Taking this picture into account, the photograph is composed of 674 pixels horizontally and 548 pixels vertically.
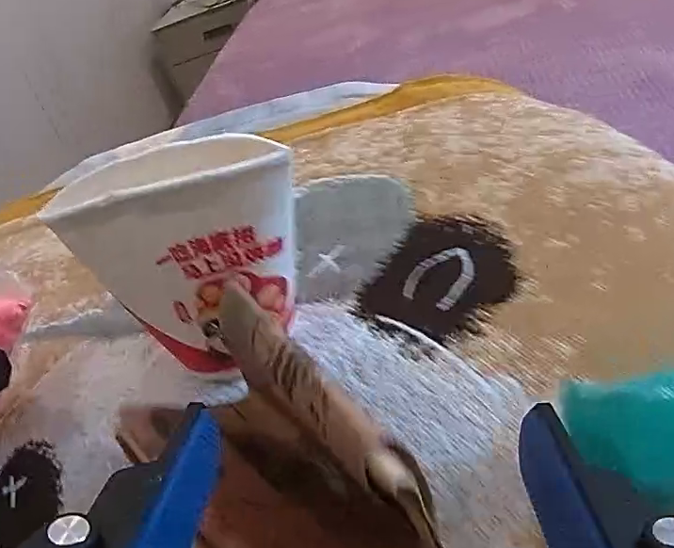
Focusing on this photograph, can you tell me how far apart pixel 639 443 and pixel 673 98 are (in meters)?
0.582

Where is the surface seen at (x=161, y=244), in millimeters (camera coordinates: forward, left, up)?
(167, 52, 9)

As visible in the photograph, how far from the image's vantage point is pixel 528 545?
0.410 feet

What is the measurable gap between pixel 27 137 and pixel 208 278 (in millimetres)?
1470

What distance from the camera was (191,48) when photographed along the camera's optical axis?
191.9 centimetres

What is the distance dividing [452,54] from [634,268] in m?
0.678

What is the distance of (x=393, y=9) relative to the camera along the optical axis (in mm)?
977

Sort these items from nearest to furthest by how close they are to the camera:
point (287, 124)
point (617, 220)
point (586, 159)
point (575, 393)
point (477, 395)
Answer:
point (575, 393) < point (477, 395) < point (617, 220) < point (586, 159) < point (287, 124)

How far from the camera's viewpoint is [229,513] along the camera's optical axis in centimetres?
13.6

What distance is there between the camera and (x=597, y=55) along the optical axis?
65.6 centimetres

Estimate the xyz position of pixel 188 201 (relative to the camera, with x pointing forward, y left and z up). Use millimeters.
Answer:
(158, 42, 20)

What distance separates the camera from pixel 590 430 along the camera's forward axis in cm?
11.8

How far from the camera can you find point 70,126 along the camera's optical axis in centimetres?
152.8

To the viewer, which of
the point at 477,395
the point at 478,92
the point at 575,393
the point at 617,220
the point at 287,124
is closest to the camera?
the point at 575,393

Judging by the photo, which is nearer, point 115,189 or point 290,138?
point 115,189

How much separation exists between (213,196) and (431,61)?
0.687 meters

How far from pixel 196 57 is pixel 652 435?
2.086m

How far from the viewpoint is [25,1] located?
4.386ft

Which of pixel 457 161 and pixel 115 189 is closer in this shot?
pixel 115 189

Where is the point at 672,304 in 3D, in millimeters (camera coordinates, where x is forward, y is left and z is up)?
(153, -100, -9)

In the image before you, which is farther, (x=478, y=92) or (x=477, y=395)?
(x=478, y=92)

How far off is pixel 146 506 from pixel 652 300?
0.486 feet

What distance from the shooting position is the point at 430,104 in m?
0.268
